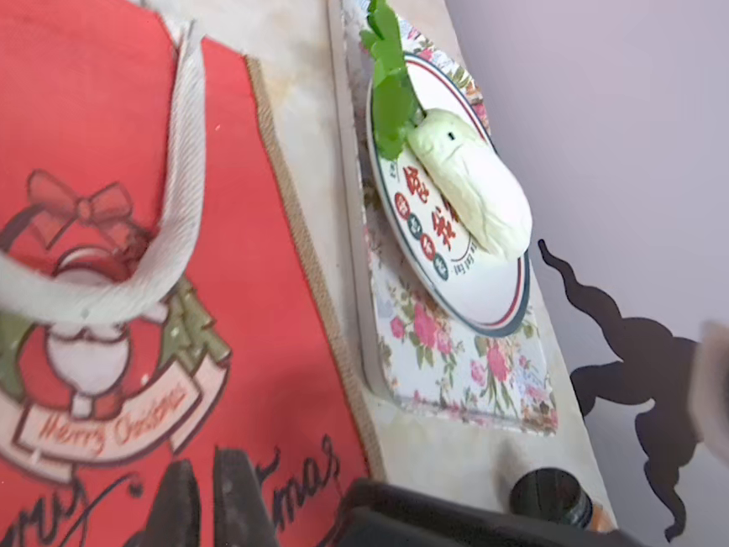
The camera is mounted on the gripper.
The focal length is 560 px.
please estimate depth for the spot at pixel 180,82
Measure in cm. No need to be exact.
25 cm

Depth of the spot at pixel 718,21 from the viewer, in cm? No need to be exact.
58 cm

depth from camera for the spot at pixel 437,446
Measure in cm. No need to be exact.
38 cm

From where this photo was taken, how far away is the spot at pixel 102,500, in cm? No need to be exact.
18 cm

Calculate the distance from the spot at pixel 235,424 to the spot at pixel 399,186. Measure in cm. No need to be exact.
22 cm

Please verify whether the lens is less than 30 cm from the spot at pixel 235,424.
Yes

